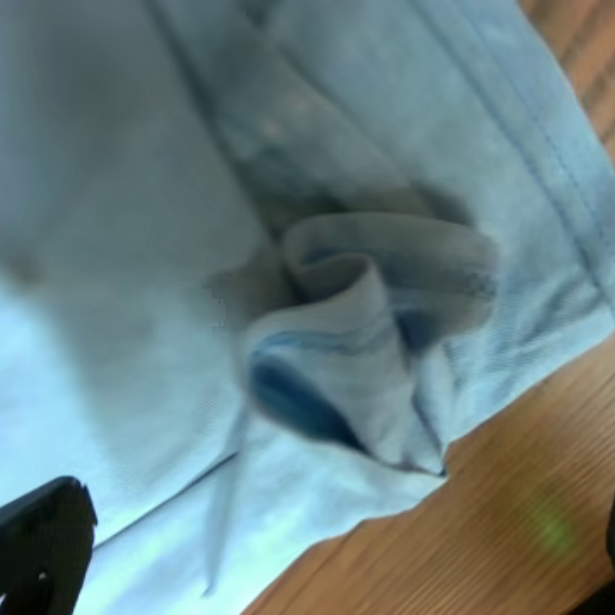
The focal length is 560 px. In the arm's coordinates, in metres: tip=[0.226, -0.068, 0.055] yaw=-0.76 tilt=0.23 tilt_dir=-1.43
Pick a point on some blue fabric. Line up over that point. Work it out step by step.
Blue fabric: at (224, 233)
Spot straight below the gripper: (315, 344)
Offset right in the picture ≈ -0.019 m
Offset up in the picture ≈ 0.025 m
Picture right, in the arm's axes = (cos(yaw), sin(yaw)) = (cos(-0.76), sin(-0.76)) = (0.725, -0.689)
Picture up, in the arm's axes = (-sin(yaw), cos(yaw)) = (0.689, 0.725)
Move = offset right * picture right + offset up * picture up = -0.019 * (0.725, -0.689) + 0.025 * (0.689, 0.725) = (0.003, 0.031) m
Goal = tip + move = (0.226, -0.068) + (0.003, 0.031) = (0.229, -0.037) m
Length of the move = sqrt(0.003^2 + 0.031^2) = 0.031 m
Lined up before moving (within 0.02 m)? 0.031 >= 0.02, so no
